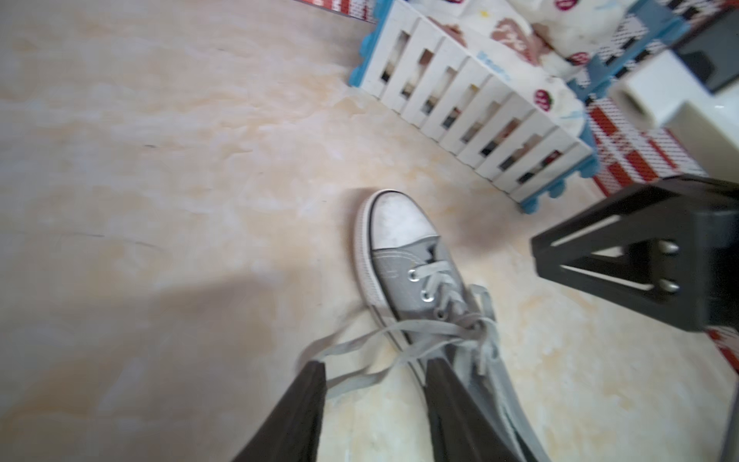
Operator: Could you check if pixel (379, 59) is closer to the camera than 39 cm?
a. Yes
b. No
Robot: a
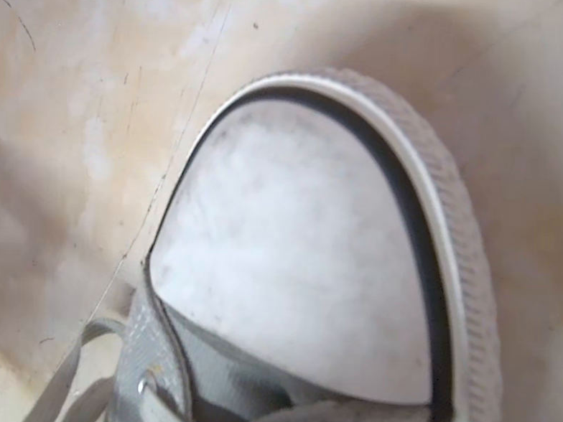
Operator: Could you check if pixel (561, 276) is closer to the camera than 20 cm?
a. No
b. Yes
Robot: b
